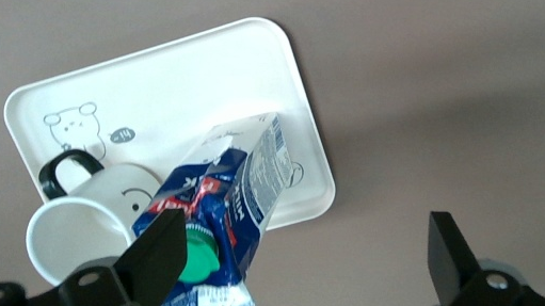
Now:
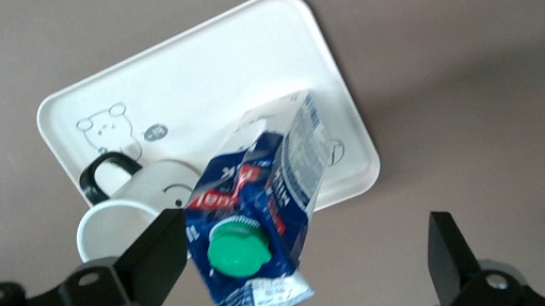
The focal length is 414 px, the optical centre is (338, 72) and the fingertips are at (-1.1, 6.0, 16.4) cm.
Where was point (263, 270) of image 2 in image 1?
[211, 278]
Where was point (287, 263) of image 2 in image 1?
[234, 273]
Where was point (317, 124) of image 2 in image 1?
[280, 146]
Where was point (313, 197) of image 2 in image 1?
[267, 215]
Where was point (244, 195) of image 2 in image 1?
[203, 205]
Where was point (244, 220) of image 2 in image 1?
[200, 228]
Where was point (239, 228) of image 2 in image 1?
[193, 236]
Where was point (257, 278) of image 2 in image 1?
[203, 285]
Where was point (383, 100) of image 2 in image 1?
[346, 132]
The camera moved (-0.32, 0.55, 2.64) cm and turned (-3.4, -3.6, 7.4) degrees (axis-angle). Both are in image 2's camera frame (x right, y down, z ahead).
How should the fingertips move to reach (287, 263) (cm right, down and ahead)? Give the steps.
Same point in image 1: (234, 273)
Lens distortion: small, but there's too little parallax to triangulate reliably
Depth by eye ~ 22.8 cm
Right of the camera = (x - centre x) * depth / focal length = (287 - 338) * 22.8 / 414 = -2.8 cm
Down from the camera = (y - centre y) * depth / focal length = (263 - 72) * 22.8 / 414 = 10.5 cm
From the fingertips = (right, down, depth) - fingertips = (-2.8, 10.5, 22.8) - (-1.1, 6.0, 16.4) = (-1.7, 4.5, 6.4) cm
Would the fingertips close on that exact spot? no
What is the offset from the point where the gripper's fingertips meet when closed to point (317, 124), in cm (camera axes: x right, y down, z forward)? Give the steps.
Same point in image 1: (280, 146)
Lens distortion: small
Corrected for the turn = (280, 146) rotated by (3.4, 3.6, -7.4) degrees = (315, 126)
Parallax in x = 315 - 317 = -2 px, too small to triangulate
Depth by eye ~ 39.7 cm
Right of the camera = (x - centre x) * depth / focal length = (317 - 338) * 39.7 / 414 = -2.0 cm
Down from the camera = (y - centre y) * depth / focal length = (124 - 72) * 39.7 / 414 = 5.0 cm
From the fingertips = (right, down, depth) - fingertips = (-2.0, 5.0, 39.7) - (-1.1, 6.0, 16.4) = (-0.9, -1.0, 23.3) cm
Would the fingertips close on that exact spot? no
